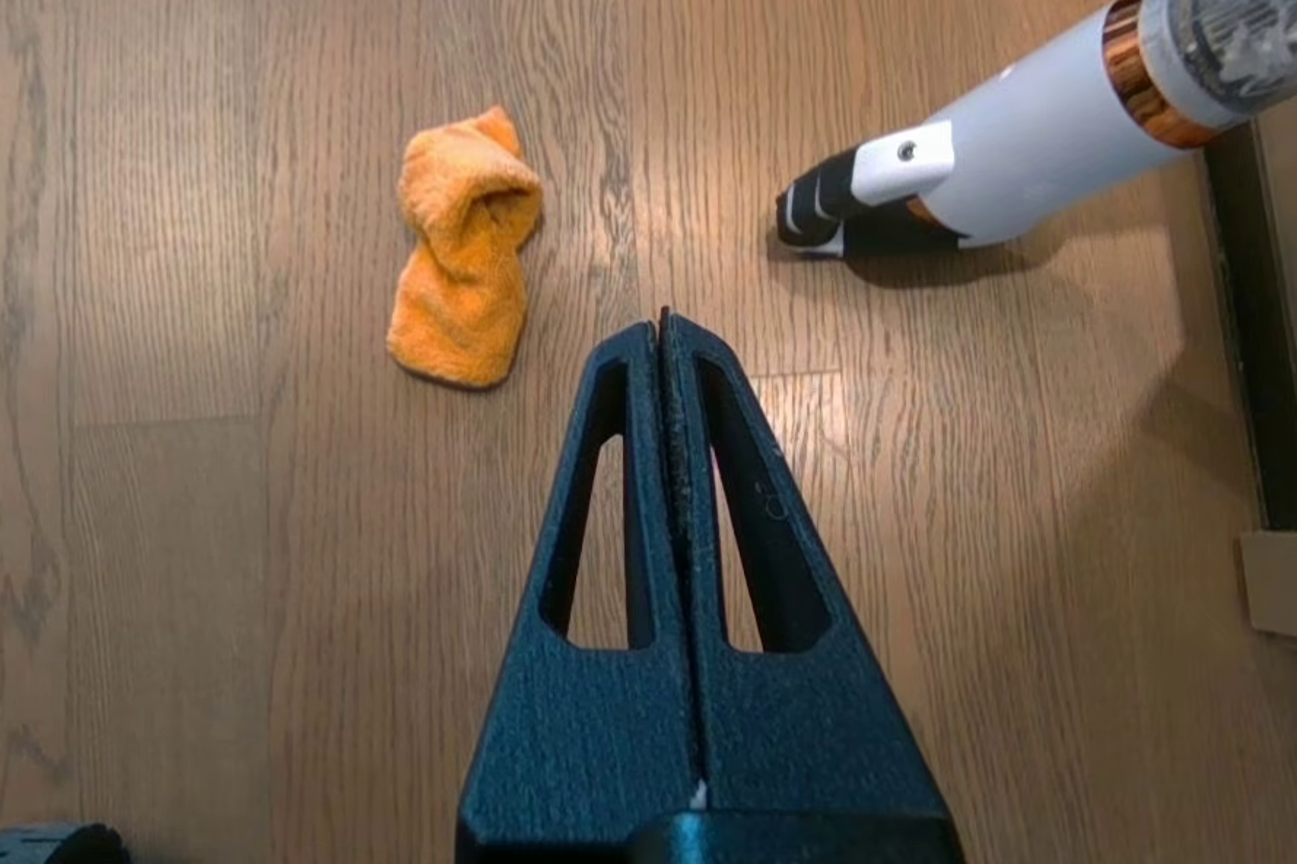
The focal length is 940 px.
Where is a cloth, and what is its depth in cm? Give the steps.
Position in the image: (463, 245)
Edge pixels: (457, 386), (476, 117)
Size in the image = sqrt((476 - 457)**2 + (386 - 117)**2) = 270 px
Physical size ~ 17.6 cm
Distance = focal length * physical size / size in the image = 940 * 17.6 / 270 = 61.3 cm
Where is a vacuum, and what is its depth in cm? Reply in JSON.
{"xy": [1046, 137], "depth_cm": 43.8}
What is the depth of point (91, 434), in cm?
61.9
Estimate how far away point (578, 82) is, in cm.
63.7
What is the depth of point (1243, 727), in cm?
57.1
